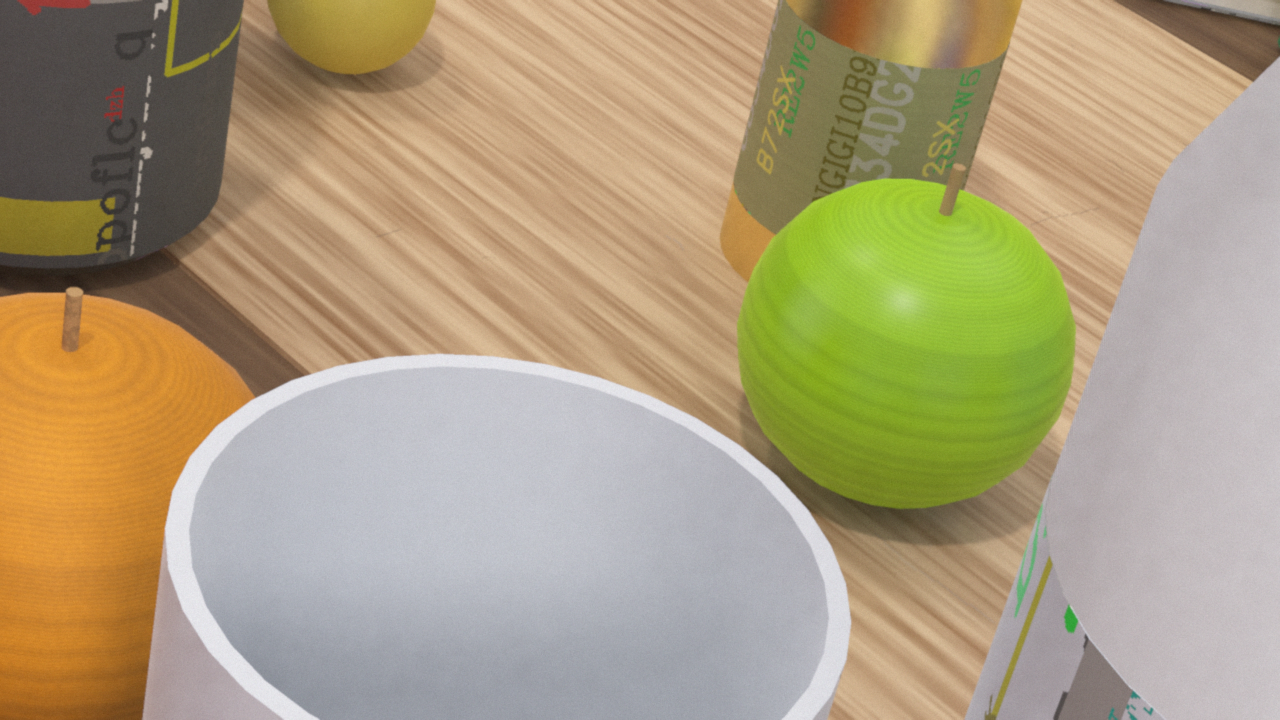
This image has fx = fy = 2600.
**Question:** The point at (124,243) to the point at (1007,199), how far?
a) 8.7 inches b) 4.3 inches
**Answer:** a) 8.7 inches

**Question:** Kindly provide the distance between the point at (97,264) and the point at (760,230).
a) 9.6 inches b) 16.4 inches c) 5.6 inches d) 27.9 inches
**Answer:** c) 5.6 inches

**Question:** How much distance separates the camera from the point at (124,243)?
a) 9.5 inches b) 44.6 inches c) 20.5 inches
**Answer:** c) 20.5 inches

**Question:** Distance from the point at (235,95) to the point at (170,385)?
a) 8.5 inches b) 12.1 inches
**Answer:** a) 8.5 inches

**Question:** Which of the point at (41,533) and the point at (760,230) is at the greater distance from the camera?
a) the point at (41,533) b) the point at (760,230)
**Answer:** b) the point at (760,230)

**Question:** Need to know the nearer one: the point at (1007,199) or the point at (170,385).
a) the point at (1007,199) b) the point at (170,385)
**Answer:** b) the point at (170,385)

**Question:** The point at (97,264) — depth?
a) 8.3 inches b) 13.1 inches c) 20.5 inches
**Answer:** c) 20.5 inches

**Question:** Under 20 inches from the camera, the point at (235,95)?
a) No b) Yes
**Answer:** a) No

